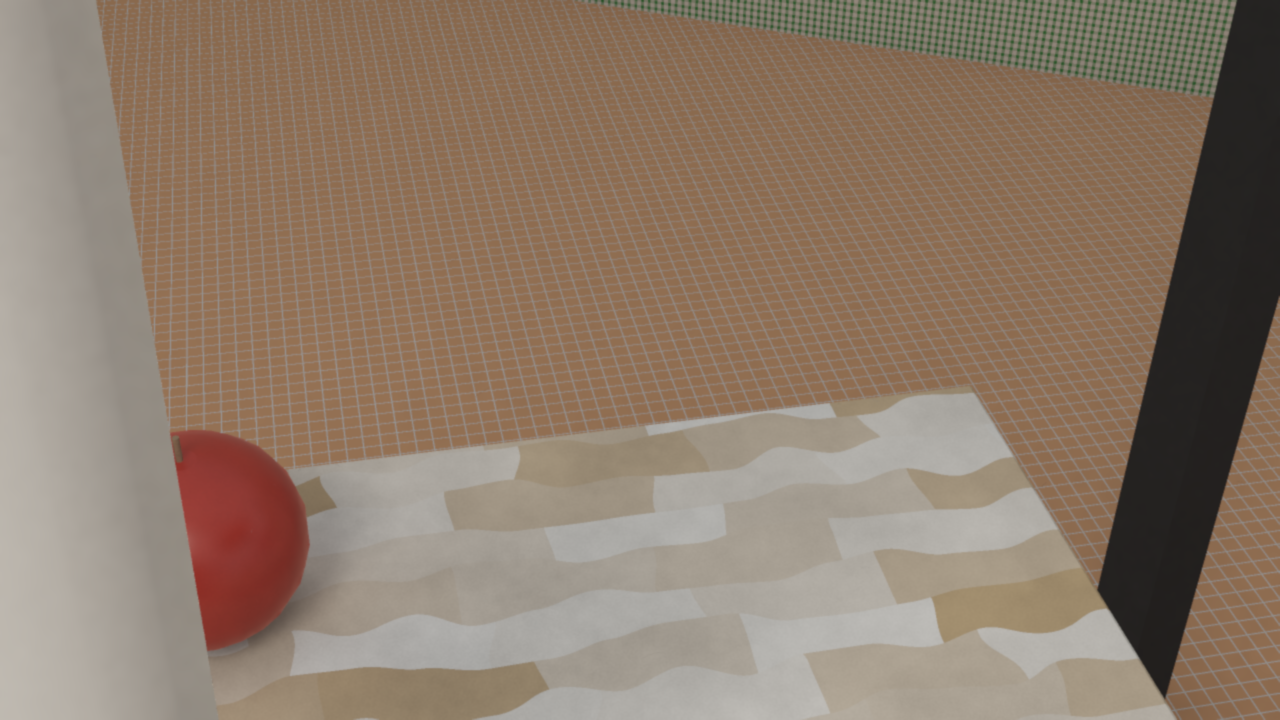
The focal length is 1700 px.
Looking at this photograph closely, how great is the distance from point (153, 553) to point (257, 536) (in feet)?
1.128

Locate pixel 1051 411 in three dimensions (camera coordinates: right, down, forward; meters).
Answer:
(0.483, 0.060, 1.989)

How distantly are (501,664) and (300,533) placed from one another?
87 millimetres

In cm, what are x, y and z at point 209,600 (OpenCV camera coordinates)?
(-14.8, 8.3, 58.3)

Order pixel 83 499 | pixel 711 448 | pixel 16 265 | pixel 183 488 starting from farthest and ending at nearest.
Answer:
pixel 711 448, pixel 183 488, pixel 83 499, pixel 16 265

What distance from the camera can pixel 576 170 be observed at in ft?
7.981

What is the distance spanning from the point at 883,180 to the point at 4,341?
7.428 ft

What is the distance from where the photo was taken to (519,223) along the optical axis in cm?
231.3

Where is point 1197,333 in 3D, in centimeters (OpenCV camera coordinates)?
(43.8, -2.1, 133.3)

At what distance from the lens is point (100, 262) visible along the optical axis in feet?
0.732

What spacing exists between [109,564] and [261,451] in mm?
380

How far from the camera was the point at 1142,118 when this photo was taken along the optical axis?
258.5cm

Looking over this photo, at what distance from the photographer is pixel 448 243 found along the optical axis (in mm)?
2269

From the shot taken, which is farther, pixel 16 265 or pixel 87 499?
pixel 87 499

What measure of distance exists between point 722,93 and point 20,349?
246.1cm

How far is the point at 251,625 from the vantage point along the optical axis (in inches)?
23.68

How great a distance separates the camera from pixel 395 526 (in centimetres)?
68.2

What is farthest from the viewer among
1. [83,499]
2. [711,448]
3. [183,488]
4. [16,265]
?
[711,448]

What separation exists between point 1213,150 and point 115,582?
116.6 centimetres

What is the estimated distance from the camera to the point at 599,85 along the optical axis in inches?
104.29

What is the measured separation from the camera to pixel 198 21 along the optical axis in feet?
9.240

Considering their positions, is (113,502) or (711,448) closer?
(113,502)

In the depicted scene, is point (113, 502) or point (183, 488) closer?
point (113, 502)
